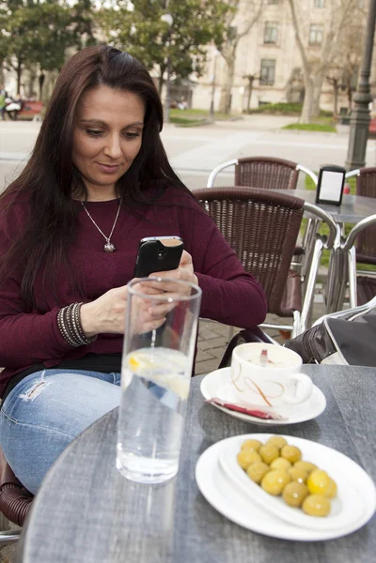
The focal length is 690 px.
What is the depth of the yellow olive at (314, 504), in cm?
86.1
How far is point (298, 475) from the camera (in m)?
0.91
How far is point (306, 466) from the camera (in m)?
0.93
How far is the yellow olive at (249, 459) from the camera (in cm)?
94.3
